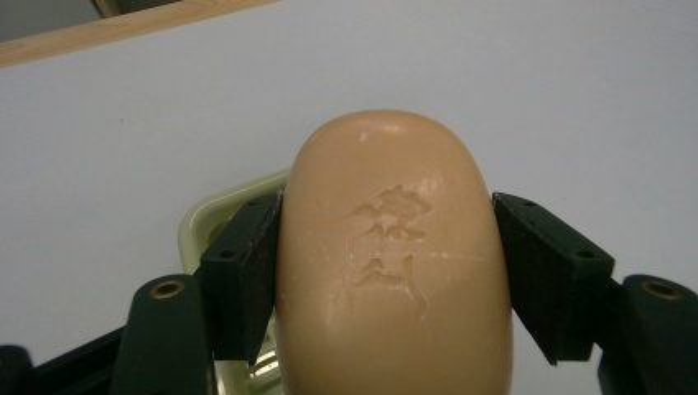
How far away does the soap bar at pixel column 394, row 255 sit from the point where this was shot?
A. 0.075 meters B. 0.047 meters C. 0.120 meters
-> A
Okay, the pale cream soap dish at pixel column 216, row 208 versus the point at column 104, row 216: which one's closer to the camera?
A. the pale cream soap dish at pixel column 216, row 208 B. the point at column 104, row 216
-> A
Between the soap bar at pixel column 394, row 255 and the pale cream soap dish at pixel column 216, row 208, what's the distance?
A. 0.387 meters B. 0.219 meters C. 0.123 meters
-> C
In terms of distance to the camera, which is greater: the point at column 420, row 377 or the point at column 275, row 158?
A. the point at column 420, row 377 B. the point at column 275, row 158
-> B
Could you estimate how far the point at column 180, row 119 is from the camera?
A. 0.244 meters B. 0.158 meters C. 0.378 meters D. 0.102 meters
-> A
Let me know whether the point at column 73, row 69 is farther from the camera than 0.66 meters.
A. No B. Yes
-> A
